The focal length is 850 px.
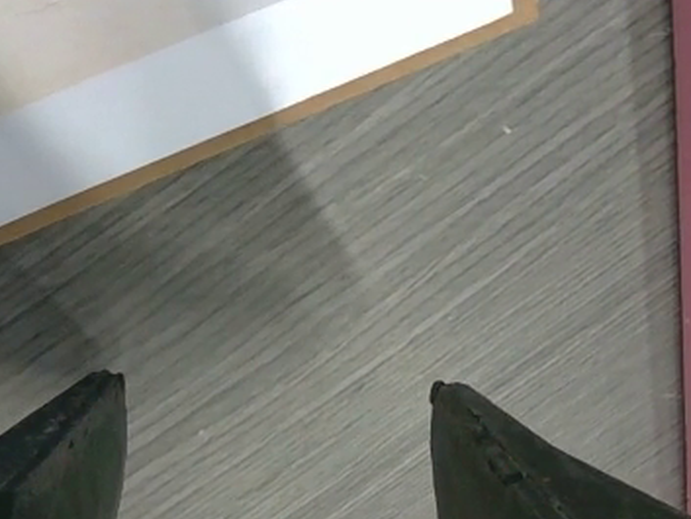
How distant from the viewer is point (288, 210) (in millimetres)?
150

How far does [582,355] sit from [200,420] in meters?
0.097

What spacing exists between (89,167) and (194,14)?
27mm

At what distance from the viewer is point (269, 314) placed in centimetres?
16.1

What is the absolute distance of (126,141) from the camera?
12.6 centimetres

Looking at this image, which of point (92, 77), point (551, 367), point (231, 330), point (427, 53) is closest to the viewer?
point (92, 77)

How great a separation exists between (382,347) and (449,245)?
26mm

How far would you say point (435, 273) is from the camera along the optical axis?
0.572ft

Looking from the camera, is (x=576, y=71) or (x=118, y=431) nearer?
(x=118, y=431)

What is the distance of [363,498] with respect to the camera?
205 millimetres

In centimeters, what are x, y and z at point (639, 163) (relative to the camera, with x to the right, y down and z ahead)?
(6.1, -2.0, 18.3)

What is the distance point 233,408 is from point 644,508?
9.8cm

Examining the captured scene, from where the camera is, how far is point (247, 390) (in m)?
0.169

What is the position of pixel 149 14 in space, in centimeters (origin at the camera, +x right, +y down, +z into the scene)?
(-2.8, -3.4, 11.8)

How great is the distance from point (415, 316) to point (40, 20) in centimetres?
9.7

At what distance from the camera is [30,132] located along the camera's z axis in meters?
0.119

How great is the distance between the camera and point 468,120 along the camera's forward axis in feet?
0.516

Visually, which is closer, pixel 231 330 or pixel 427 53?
pixel 427 53

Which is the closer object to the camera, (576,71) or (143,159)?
(143,159)

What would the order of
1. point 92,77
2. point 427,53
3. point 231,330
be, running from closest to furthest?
point 92,77 → point 427,53 → point 231,330

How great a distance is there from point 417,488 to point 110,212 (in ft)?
0.380

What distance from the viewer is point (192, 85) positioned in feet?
0.412

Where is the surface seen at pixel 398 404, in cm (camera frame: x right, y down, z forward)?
(1.2, 3.3, 19.2)
